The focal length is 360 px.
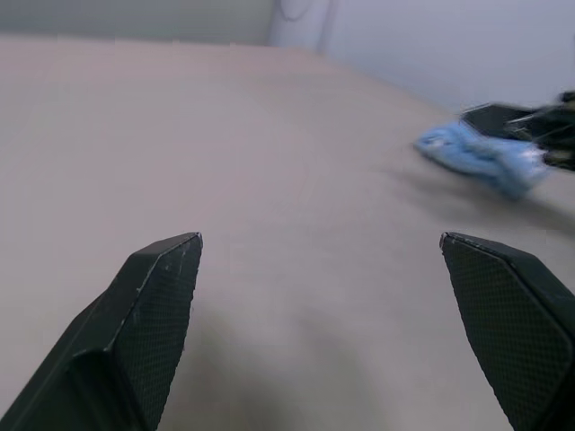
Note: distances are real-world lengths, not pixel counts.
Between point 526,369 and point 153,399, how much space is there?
0.072 meters

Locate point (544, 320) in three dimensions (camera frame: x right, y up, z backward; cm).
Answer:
(4.6, -1.9, -6.3)

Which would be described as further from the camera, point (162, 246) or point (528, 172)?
point (528, 172)

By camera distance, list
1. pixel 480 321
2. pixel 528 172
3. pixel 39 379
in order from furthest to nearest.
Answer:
pixel 528 172
pixel 480 321
pixel 39 379

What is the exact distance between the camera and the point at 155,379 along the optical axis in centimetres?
6.9

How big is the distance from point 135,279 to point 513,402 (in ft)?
0.258

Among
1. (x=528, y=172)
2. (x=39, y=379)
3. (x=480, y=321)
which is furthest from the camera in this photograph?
(x=528, y=172)

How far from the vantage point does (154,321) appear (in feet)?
0.227

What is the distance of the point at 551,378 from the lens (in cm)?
6.1

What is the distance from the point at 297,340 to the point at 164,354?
0.395 feet

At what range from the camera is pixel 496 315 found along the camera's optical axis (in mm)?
77

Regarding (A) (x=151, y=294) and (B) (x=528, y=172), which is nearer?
(A) (x=151, y=294)

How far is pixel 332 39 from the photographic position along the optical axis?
103.4cm

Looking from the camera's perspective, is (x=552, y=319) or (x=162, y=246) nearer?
(x=552, y=319)

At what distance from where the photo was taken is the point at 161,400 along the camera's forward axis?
71 mm

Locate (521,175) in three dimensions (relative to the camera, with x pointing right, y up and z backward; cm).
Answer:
(27.1, 4.8, -40.6)

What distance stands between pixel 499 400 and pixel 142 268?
0.080 m

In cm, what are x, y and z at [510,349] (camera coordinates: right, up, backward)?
(4.5, -2.7, -7.1)

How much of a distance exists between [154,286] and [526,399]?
75 millimetres

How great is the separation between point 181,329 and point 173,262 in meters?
0.017

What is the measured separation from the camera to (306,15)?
104.6 cm

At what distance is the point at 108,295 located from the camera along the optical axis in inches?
2.58

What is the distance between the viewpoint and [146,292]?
6.7 centimetres
